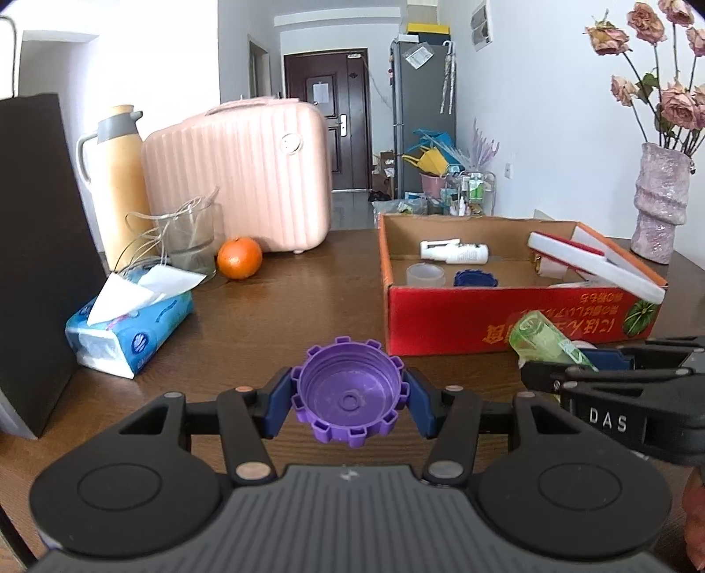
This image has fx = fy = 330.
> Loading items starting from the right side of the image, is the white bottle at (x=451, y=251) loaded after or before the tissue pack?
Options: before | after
before
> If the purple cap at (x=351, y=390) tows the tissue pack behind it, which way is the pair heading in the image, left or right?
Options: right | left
right
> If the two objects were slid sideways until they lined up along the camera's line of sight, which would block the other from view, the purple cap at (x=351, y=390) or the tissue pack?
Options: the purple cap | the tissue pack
the purple cap
